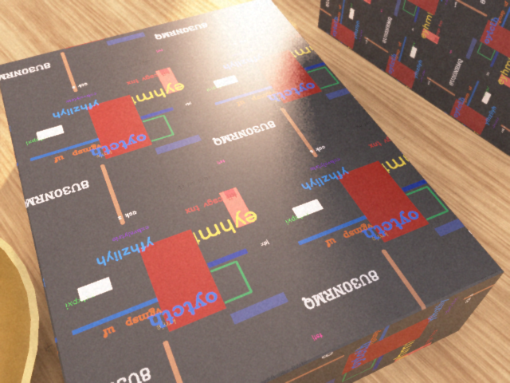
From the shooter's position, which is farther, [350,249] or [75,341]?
[350,249]

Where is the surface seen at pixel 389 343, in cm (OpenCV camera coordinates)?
(5.4, 6.1, 20.3)

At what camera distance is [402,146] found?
1.043ft

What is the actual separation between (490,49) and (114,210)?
8.76 inches

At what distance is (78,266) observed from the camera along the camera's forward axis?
198 millimetres

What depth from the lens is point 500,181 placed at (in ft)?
0.985

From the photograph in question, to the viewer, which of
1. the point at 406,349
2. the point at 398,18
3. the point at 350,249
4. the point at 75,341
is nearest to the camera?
the point at 75,341

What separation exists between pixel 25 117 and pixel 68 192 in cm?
5.7

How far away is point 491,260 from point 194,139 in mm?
138

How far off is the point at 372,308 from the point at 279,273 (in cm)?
3.7

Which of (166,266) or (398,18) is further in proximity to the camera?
(398,18)

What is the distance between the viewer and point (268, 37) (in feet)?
0.955

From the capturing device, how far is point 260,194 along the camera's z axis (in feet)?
0.723

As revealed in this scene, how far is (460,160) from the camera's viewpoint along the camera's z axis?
31.0 centimetres

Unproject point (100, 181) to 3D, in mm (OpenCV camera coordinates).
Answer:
(-69, -4, 225)

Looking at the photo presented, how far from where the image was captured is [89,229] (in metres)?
0.209

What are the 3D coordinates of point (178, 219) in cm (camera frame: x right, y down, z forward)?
(-3.2, 1.1, 21.2)

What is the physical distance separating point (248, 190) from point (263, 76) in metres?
0.078

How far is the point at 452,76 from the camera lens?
0.316 meters

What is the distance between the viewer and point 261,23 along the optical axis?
300 millimetres

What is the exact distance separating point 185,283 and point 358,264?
0.068 meters

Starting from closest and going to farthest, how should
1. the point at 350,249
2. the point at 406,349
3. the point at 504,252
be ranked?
the point at 350,249
the point at 406,349
the point at 504,252

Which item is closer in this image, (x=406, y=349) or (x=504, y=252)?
(x=406, y=349)
